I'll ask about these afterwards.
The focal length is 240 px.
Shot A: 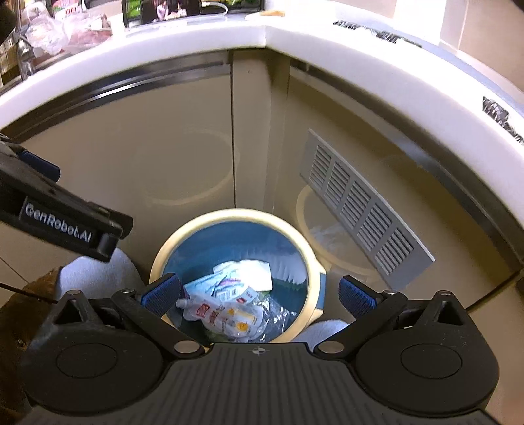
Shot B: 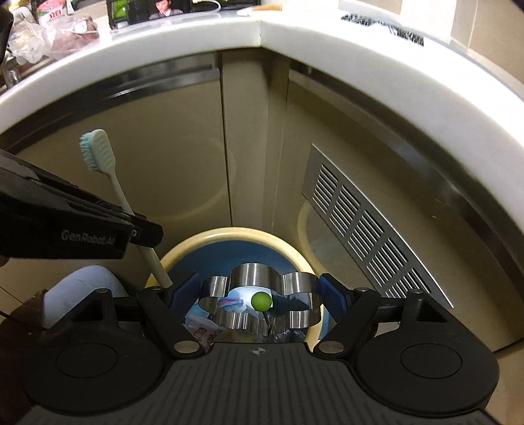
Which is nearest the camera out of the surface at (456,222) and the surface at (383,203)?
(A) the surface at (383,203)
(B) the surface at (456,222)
(B)
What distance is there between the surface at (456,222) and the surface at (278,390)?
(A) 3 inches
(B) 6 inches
(B)
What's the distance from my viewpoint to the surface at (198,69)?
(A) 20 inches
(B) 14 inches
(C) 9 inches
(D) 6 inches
(C)
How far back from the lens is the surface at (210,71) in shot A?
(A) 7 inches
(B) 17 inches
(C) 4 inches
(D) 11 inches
(D)
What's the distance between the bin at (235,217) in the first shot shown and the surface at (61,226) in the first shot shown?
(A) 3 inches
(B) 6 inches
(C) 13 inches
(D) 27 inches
(C)
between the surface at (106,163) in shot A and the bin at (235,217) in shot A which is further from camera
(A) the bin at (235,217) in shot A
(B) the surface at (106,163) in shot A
(A)
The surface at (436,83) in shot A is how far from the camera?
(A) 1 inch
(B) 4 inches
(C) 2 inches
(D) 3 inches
(B)
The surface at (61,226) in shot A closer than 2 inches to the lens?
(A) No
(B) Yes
(A)
